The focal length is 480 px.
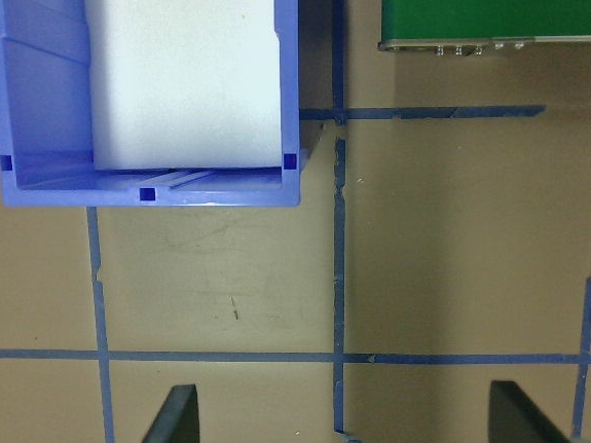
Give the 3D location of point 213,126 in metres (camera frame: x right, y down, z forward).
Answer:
(-0.072, -0.082, 0.416)

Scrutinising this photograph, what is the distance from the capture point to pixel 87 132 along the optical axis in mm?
415

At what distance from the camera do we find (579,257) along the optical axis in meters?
0.44

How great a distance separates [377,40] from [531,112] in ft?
0.50

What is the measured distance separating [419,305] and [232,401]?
216mm

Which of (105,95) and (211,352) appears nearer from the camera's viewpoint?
(105,95)

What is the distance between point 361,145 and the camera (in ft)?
1.44

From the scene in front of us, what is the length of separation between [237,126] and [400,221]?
0.571 feet

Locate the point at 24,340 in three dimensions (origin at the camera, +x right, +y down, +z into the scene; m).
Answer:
(-0.283, 0.124, 0.500)

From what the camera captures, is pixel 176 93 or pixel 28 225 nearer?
pixel 176 93

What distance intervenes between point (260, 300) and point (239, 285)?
0.03 metres

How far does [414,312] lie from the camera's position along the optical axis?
0.46m

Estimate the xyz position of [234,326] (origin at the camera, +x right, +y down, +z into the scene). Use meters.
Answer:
(-0.061, 0.106, 0.480)

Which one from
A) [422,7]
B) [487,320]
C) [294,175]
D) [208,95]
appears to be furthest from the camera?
[487,320]

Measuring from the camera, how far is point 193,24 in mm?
404

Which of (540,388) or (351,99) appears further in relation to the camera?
(540,388)

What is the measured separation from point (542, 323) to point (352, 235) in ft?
0.67

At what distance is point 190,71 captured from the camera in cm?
41.1

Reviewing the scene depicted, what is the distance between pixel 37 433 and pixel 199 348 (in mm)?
210

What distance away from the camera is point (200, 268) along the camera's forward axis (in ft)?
1.55

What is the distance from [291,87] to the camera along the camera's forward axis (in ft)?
1.00

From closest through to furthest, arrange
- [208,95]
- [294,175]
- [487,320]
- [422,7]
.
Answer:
1. [294,175]
2. [422,7]
3. [208,95]
4. [487,320]

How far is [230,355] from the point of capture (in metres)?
0.49
